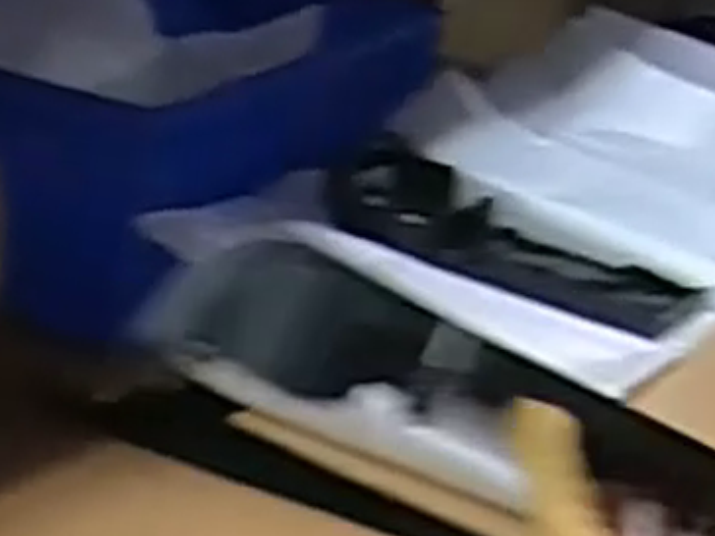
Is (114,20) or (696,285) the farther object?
(114,20)

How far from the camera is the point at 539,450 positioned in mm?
385

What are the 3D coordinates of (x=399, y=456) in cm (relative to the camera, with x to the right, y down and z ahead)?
(2.1, 9.1, 72.8)

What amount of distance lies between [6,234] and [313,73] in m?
0.222

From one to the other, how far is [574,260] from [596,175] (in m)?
0.073

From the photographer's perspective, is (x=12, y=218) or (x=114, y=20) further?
(x=114, y=20)

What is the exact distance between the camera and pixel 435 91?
955 millimetres

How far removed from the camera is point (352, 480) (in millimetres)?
735

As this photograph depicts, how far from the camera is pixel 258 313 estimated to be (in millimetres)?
373

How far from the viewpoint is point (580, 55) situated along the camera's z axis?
3.510ft

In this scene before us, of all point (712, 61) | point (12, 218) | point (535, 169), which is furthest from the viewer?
point (712, 61)

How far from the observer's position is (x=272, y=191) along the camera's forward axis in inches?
33.77

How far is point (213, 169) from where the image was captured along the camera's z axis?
0.831m

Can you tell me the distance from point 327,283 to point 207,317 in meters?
0.032

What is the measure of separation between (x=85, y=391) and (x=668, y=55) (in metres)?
0.504

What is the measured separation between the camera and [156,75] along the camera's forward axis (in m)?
0.940

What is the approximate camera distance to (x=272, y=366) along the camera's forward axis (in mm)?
379

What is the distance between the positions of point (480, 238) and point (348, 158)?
87mm

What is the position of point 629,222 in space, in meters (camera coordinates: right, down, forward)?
(0.160, -0.027, 0.872)

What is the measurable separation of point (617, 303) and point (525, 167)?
152 mm

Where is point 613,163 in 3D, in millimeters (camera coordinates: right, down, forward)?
(158, -64, 914)

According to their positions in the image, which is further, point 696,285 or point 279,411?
point 696,285

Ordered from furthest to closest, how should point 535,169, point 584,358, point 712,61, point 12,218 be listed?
point 712,61 → point 535,169 → point 12,218 → point 584,358
